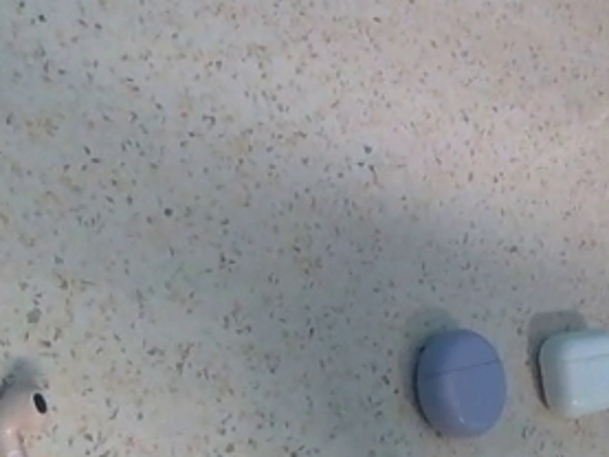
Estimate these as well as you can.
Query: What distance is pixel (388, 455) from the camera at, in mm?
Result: 367 mm from the camera.
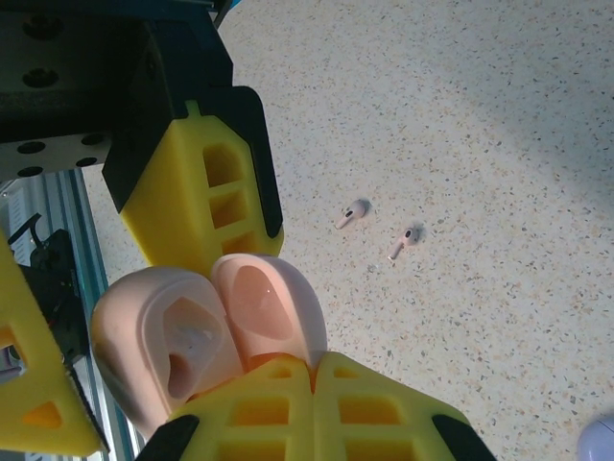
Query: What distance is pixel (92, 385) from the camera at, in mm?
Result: 419 mm from the camera.
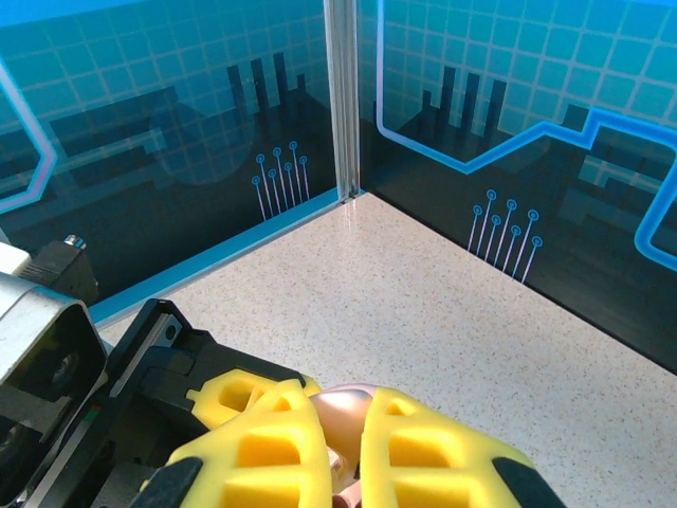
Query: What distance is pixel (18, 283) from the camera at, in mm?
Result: 93 mm from the camera.
